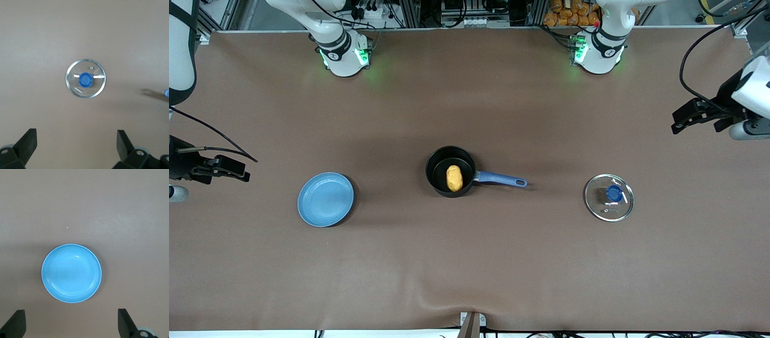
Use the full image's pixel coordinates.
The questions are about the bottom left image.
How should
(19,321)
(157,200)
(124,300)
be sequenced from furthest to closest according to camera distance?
(124,300) → (157,200) → (19,321)

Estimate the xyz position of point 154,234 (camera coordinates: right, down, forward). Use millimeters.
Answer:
(227, -62, 515)

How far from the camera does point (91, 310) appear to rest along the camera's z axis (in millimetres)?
548

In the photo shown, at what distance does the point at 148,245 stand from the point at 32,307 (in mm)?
455

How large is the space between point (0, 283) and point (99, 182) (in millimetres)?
485

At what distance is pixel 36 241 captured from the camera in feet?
1.743

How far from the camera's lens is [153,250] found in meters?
0.520

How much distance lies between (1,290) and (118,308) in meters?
0.419

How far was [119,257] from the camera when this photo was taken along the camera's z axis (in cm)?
52.6

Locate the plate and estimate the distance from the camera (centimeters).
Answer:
(71, 273), 53.1 centimeters

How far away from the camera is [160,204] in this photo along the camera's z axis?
0.505 metres

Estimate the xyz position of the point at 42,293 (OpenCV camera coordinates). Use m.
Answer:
(-0.147, 0.141, 0.549)

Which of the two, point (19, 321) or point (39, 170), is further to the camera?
point (39, 170)

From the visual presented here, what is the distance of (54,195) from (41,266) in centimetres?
24.0

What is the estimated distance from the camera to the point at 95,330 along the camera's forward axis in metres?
0.556

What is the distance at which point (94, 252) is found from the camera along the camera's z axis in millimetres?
528

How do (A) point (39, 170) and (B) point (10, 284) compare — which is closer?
(A) point (39, 170)

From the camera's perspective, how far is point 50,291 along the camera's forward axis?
1.723 ft
